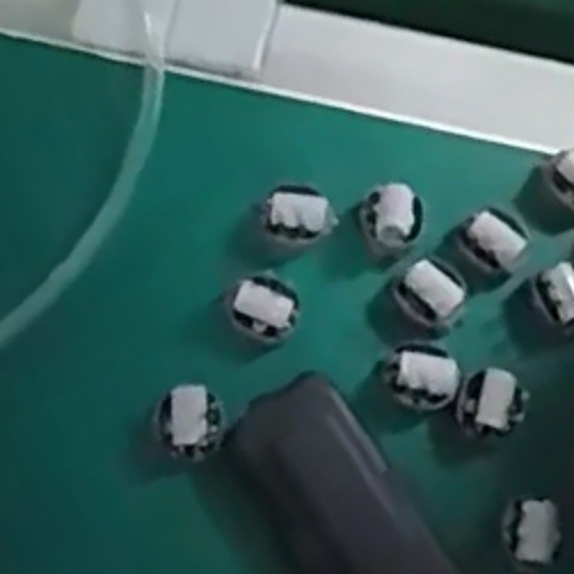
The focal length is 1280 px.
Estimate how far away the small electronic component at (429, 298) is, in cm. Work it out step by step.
Opposite edges: (400, 273), (458, 317)
Actual size ≈ 2.8 cm
Size in pixels = √((458 - 400)² + (317 - 273)²) = 73 px
Distance from the camera = focal length · actual size / size in pixels = 1280 · 2.8 / 73 = 49.1 cm
